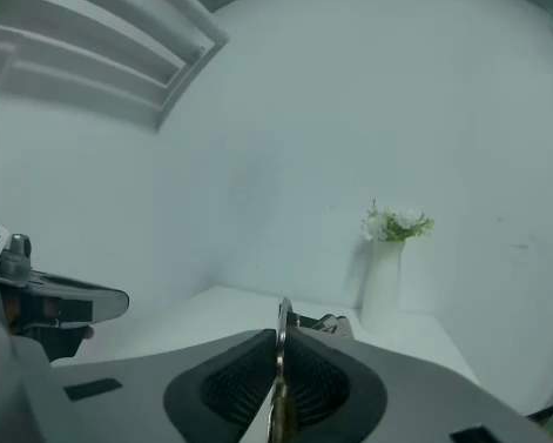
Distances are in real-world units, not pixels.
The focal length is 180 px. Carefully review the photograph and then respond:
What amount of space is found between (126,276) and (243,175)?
0.868 meters

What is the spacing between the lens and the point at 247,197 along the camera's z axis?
2.187 feet

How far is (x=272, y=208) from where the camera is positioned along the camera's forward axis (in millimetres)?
622

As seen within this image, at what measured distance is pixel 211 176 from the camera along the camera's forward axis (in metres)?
0.747

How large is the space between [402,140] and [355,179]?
19.2cm

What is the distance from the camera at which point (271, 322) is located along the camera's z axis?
0.442 meters

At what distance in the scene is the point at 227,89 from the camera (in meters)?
0.733

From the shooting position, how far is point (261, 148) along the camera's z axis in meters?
0.645

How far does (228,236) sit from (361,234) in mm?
493

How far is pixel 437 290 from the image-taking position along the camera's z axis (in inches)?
15.42

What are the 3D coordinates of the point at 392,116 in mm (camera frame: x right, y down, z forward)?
(356, -335, 458)

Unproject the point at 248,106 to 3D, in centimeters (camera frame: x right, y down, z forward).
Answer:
(-11.8, -47.8, 67.6)

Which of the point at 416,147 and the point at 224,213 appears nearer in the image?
the point at 416,147

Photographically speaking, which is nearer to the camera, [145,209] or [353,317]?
[353,317]

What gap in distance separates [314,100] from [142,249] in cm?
117.6

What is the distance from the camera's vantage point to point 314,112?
22.14 inches

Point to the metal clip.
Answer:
(280,347)

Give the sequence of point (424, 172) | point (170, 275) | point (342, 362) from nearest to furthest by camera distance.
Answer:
point (342, 362) < point (424, 172) < point (170, 275)
